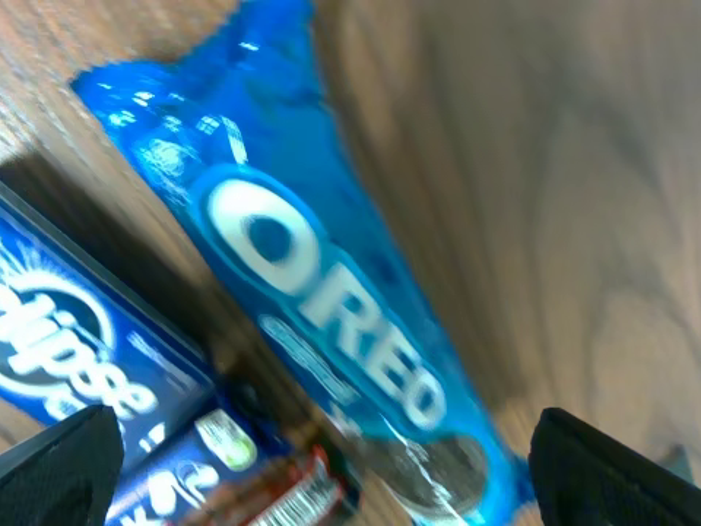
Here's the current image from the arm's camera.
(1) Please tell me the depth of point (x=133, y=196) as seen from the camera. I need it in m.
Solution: 0.131 m
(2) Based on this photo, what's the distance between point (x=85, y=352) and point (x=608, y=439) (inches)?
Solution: 4.5 in
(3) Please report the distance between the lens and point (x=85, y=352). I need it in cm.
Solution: 11.4 cm
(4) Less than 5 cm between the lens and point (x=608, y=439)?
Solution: no
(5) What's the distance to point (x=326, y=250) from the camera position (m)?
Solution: 0.111 m
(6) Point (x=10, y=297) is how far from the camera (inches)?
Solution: 4.1 in
